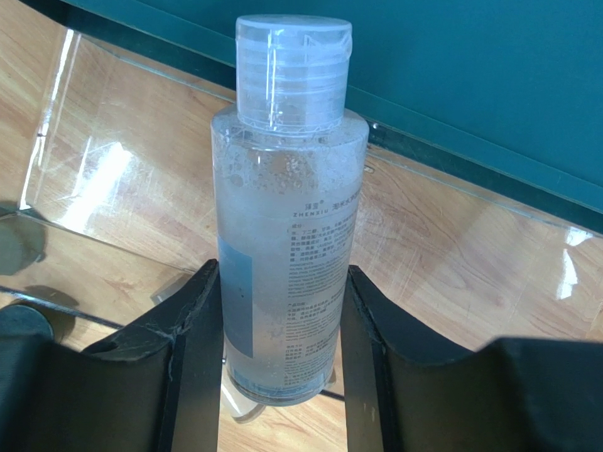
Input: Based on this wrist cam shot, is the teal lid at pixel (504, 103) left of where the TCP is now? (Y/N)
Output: N.
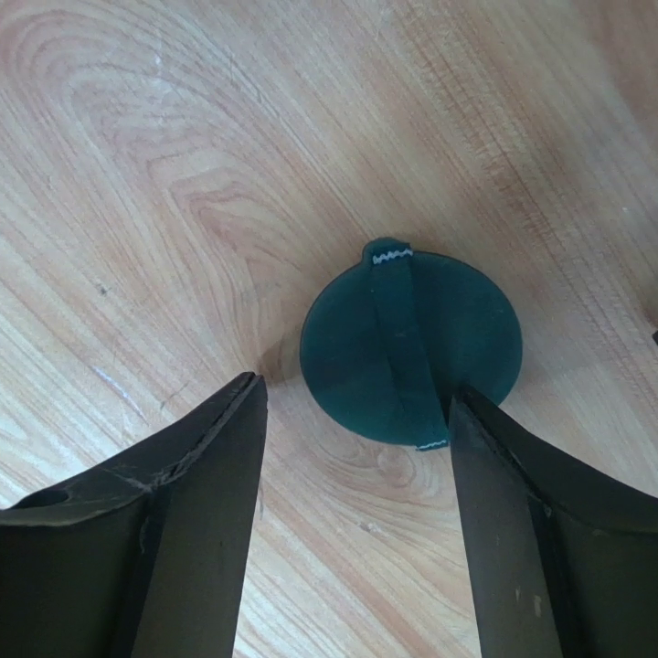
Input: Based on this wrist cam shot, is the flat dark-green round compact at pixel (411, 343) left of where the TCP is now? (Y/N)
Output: N.
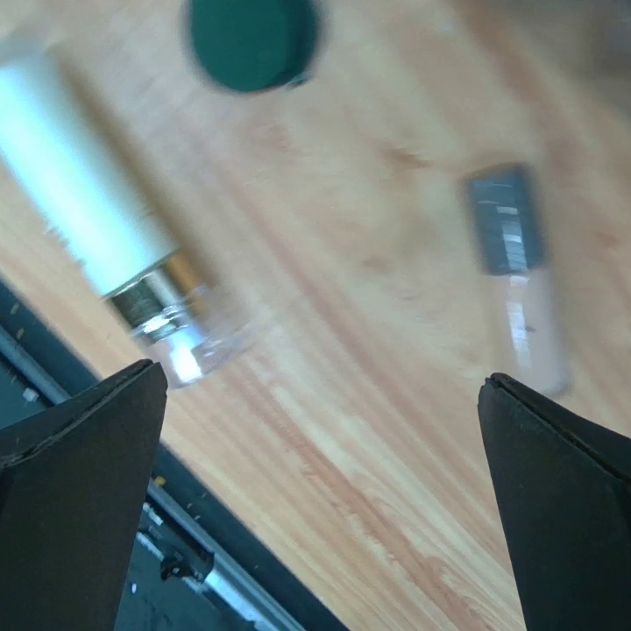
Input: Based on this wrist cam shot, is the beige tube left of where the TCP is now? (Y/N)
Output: N.
